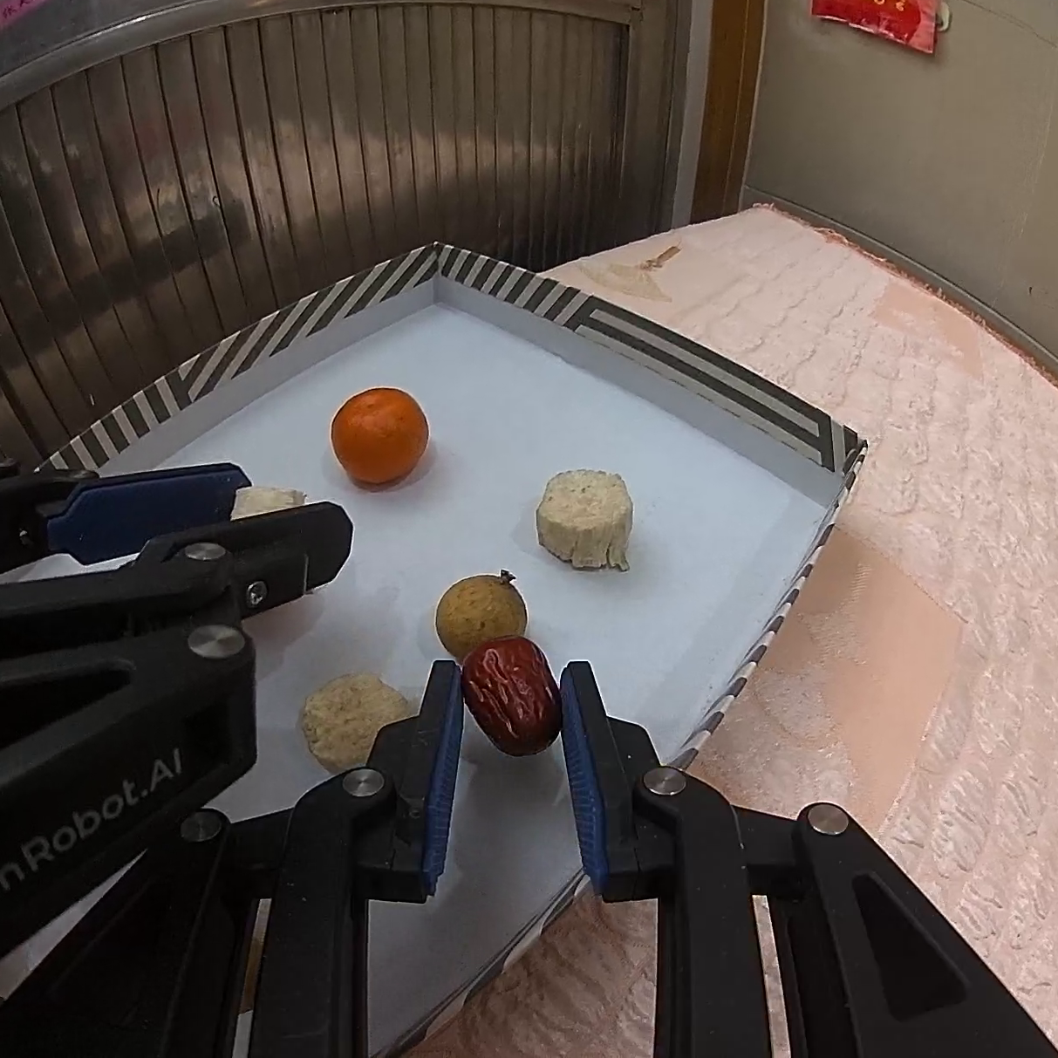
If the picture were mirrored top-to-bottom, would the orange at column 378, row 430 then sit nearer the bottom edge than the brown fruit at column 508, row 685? yes
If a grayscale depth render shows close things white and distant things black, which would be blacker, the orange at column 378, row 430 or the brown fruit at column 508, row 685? the orange
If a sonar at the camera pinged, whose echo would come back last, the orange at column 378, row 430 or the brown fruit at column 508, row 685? the orange
